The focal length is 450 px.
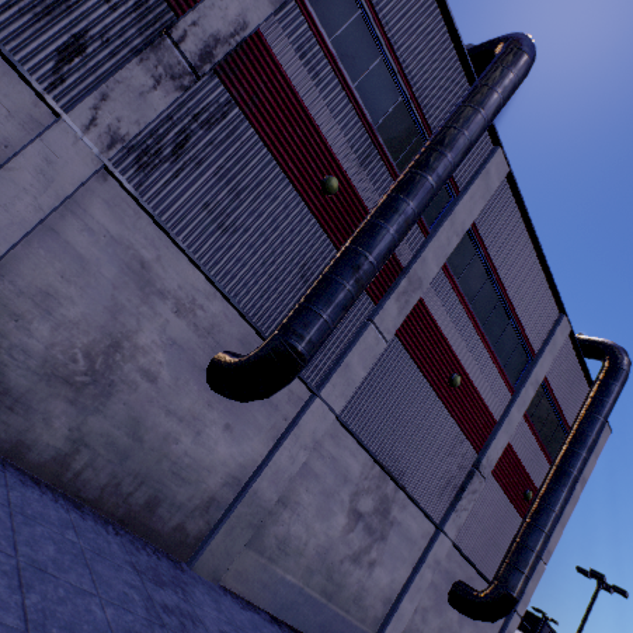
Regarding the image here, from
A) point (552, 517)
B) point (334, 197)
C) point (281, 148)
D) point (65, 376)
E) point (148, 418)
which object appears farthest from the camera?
point (552, 517)

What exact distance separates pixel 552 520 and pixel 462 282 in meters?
9.43

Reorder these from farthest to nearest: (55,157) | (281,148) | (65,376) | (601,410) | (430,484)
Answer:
(601,410) > (430,484) > (281,148) > (65,376) > (55,157)

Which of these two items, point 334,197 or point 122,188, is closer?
point 122,188

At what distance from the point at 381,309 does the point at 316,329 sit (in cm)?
395

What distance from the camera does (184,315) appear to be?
909cm

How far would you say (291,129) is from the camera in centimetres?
1018

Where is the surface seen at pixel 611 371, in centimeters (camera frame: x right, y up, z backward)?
(1191, -225, -1949)

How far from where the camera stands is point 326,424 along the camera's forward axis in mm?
11686

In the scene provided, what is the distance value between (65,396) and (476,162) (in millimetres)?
13260

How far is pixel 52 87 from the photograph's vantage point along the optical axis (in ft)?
23.4

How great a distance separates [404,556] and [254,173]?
12824 mm

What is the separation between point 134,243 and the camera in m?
8.28

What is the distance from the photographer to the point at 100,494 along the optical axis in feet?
27.6

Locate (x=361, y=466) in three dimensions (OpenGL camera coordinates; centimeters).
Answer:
(124, -433, -1304)

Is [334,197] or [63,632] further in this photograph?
[334,197]

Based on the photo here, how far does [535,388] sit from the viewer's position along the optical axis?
18425 mm

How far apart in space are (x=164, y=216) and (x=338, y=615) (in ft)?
40.3

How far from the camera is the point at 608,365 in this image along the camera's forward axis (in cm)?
1973

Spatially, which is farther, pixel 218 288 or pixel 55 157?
pixel 218 288

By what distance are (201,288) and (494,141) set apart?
10942 millimetres

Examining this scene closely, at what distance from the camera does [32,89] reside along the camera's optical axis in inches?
271

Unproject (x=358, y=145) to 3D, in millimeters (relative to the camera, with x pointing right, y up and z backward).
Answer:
(1009, 4296, -11482)
